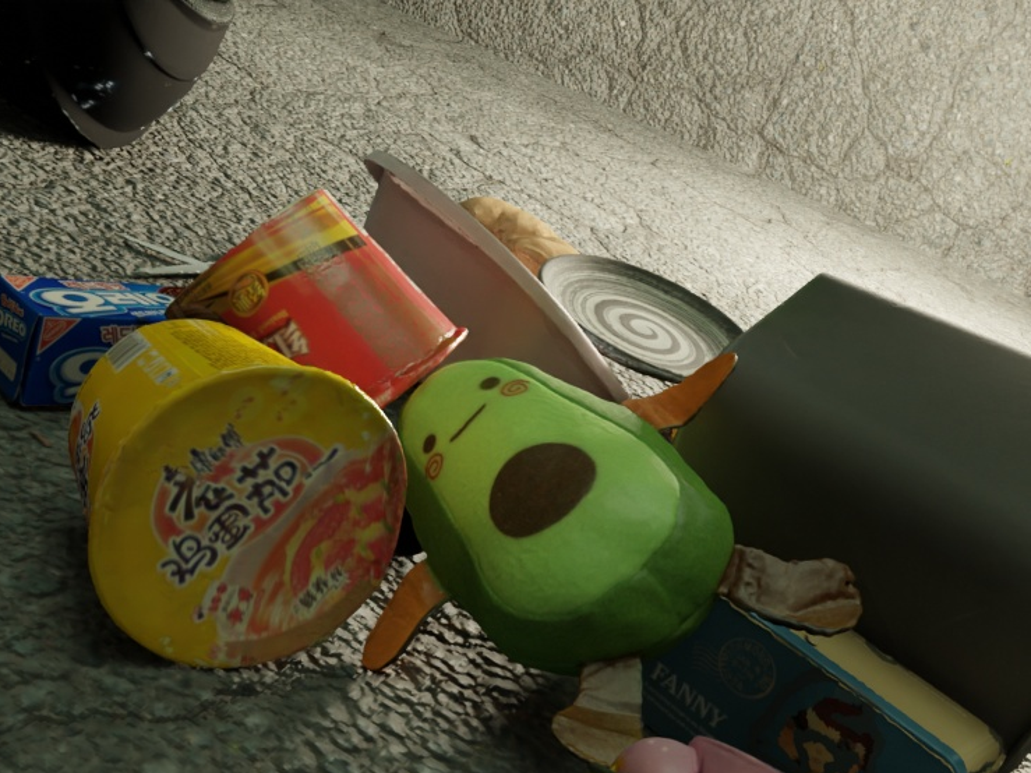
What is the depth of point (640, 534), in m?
0.546
